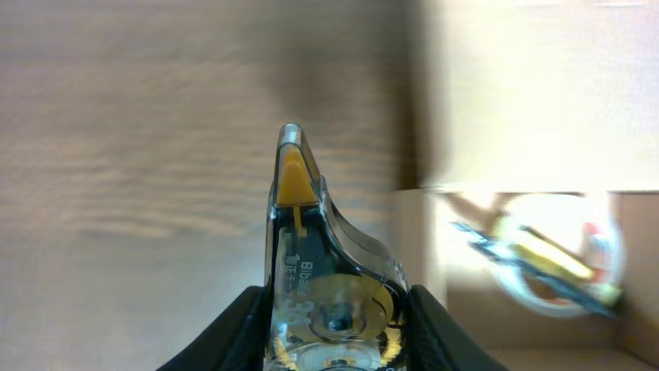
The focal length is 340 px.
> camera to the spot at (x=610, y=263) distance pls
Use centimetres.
27.5
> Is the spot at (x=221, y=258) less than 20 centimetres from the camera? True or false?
False.
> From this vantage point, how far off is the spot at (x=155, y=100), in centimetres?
27.6
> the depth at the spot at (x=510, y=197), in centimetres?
27.9
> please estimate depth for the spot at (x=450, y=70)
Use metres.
0.192
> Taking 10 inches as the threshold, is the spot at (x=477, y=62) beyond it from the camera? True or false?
False.
